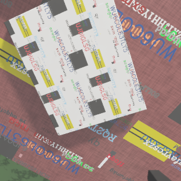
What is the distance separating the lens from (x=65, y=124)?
1.061ft

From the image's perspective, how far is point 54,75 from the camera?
29.5 cm

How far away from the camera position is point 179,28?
0.305m

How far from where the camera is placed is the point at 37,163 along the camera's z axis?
383 mm

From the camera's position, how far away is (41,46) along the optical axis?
0.281 metres

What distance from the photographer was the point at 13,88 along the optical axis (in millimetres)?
329

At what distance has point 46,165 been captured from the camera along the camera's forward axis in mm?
384
